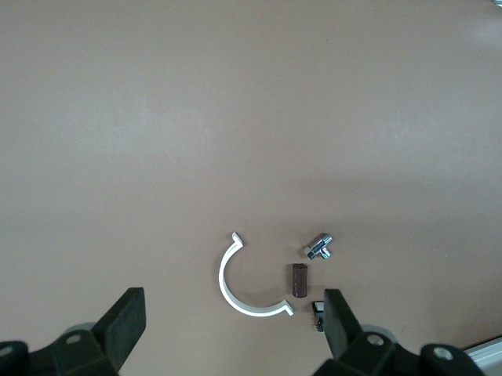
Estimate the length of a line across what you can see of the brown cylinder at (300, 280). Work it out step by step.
True size ≈ 6.6 cm
Edges: (300, 263), (300, 297)
Apparent size = 297 - 263 = 34 px
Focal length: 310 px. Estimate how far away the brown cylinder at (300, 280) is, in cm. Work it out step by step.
Distance = focal length × true size / apparent size = 310 × 6.6 / 34 = 60.2 cm
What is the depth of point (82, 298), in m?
0.611
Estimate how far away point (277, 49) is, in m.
0.558
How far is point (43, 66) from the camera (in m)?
0.554
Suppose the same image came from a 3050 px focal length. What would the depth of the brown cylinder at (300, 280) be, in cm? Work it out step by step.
Distance = focal length × true size / apparent size = 3050 × 6.6 / 34 = 592.1 cm
